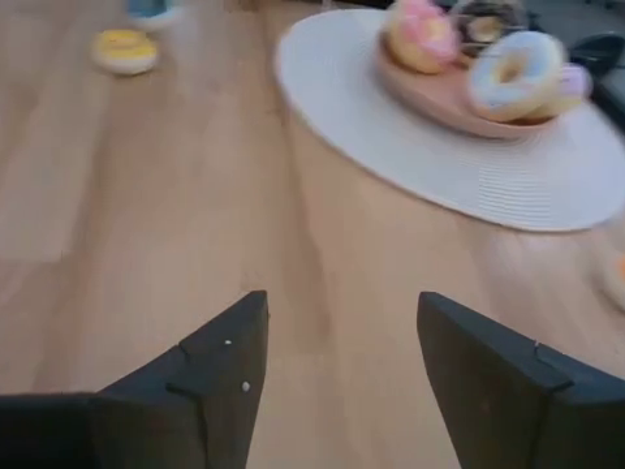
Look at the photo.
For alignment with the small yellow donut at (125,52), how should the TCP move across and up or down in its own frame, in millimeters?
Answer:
To line the gripper up with the small yellow donut at (125,52) in its own frame, it should move 156 mm left and 76 mm up.
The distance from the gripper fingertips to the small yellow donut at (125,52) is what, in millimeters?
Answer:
About 319 mm from the small yellow donut at (125,52).
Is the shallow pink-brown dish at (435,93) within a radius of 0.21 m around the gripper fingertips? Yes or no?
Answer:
no
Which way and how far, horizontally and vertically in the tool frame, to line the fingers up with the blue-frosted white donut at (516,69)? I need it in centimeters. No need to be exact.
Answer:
The sideways and vertical offset from the gripper's axis to the blue-frosted white donut at (516,69) is 17 cm right and 6 cm up.
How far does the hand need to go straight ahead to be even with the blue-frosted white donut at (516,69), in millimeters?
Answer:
302 mm along the approach axis.
